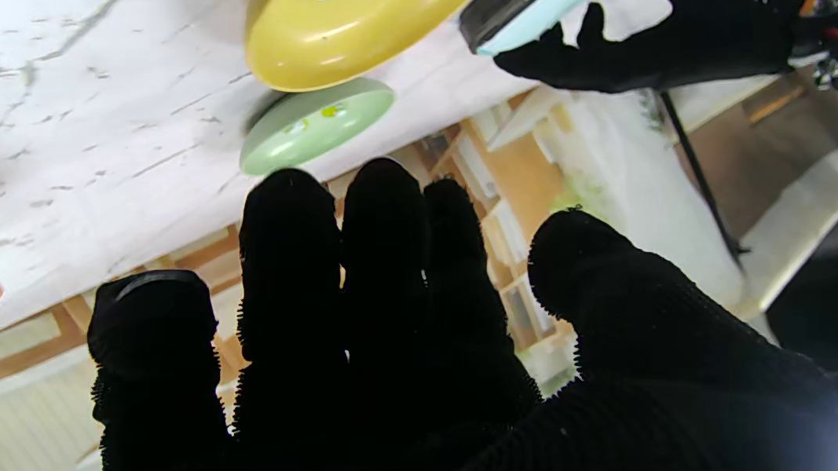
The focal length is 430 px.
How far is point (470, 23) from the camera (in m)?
0.233
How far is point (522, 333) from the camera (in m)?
0.726
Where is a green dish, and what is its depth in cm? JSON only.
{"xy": [327, 104], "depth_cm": 20.6}
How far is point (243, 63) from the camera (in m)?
0.170
